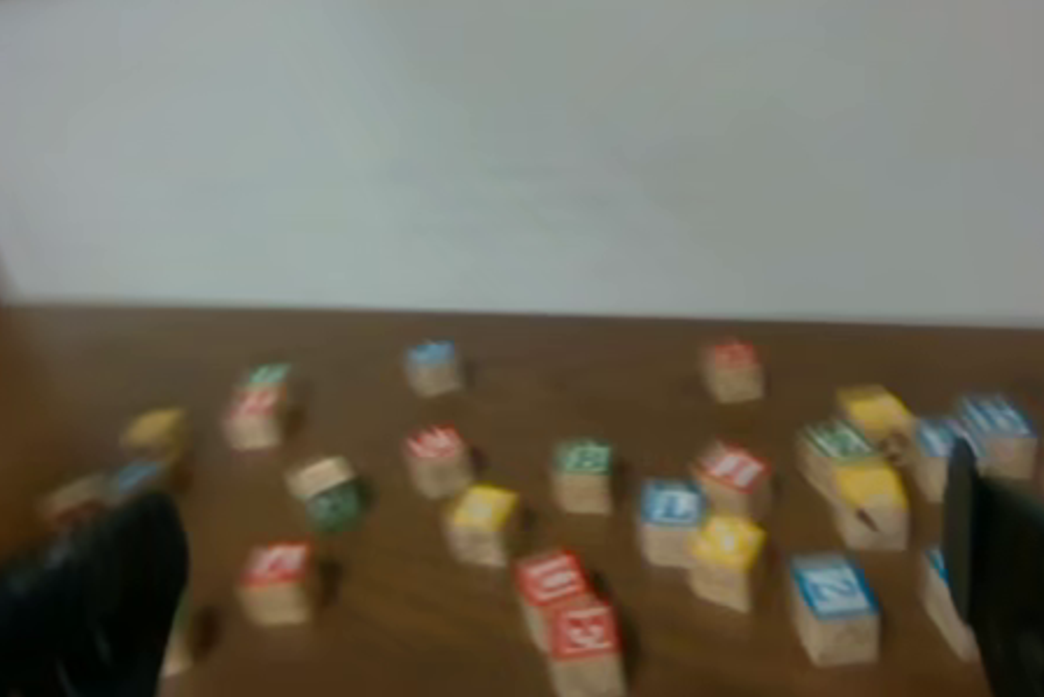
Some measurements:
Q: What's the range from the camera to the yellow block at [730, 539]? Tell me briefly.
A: 370 millimeters.
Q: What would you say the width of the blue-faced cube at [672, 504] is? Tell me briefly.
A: The blue-faced cube at [672, 504]: about 32 millimeters.
